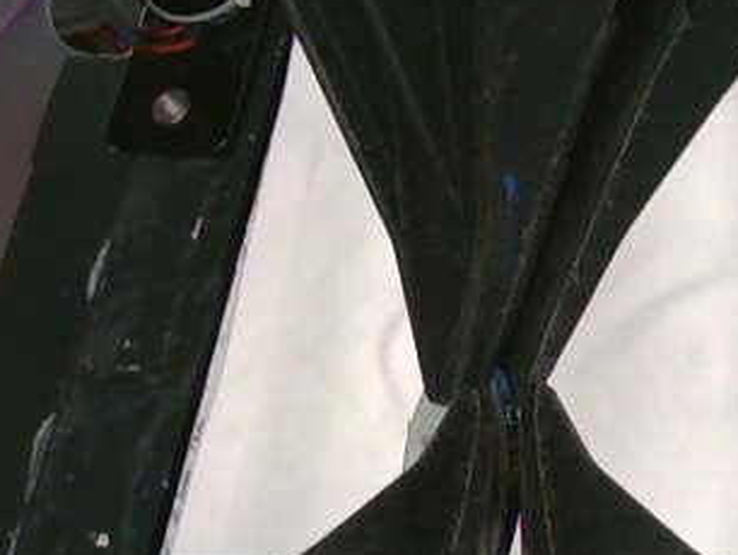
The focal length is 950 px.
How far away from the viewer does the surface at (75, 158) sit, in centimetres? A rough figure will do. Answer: 52 cm.
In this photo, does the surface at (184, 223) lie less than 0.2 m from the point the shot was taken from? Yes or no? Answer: No.
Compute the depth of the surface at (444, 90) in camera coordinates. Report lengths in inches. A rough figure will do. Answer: 5 in.
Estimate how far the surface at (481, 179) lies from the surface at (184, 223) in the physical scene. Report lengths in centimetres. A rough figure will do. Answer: 37 cm.
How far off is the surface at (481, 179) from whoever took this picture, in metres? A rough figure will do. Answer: 0.13 m.
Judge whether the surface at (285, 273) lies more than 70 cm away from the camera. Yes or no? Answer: No.
